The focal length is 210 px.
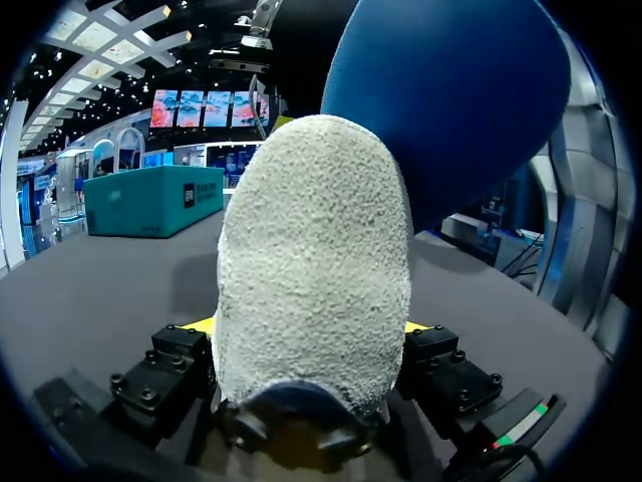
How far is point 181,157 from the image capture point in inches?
158.99

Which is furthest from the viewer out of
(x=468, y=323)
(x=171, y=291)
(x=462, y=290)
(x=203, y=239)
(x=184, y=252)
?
(x=203, y=239)

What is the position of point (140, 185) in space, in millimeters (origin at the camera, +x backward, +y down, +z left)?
(-296, -106, 332)

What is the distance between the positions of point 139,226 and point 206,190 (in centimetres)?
22.6

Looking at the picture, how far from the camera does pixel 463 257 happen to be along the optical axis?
1.115 ft

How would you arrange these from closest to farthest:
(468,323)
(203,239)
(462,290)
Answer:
(468,323) → (462,290) → (203,239)

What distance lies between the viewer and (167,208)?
0.327 meters

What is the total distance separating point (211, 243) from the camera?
0.337 metres

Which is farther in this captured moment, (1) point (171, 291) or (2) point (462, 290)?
(2) point (462, 290)

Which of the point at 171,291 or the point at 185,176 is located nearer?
the point at 171,291

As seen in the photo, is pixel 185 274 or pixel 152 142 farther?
pixel 152 142

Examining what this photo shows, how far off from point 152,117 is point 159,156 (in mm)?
1101

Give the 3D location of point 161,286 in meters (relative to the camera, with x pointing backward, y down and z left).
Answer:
(-0.188, 0.051, 0.171)

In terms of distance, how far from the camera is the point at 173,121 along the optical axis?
3.691 metres

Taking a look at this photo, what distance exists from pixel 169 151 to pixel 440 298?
563.6 cm

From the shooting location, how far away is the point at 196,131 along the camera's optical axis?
3979 millimetres

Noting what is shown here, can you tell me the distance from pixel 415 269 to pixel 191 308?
28.8cm

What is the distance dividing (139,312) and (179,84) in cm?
598.5

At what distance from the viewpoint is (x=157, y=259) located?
0.252 meters

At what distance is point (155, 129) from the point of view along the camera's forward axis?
3.594 m

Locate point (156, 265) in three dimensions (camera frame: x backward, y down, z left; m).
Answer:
(-0.233, 0.034, 0.216)

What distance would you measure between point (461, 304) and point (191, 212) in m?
0.532

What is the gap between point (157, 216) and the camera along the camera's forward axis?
0.321 metres
